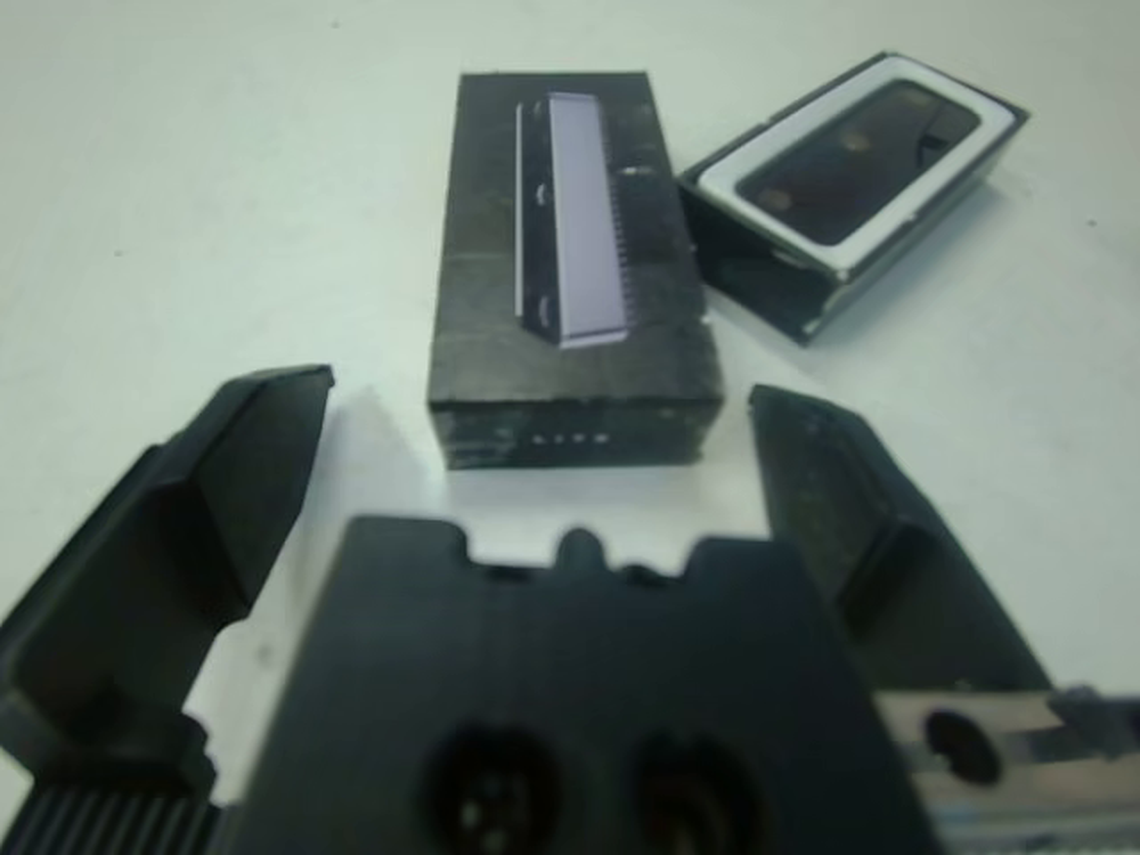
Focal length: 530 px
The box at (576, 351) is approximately 53 mm in width.
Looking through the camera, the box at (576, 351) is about 98 mm away.
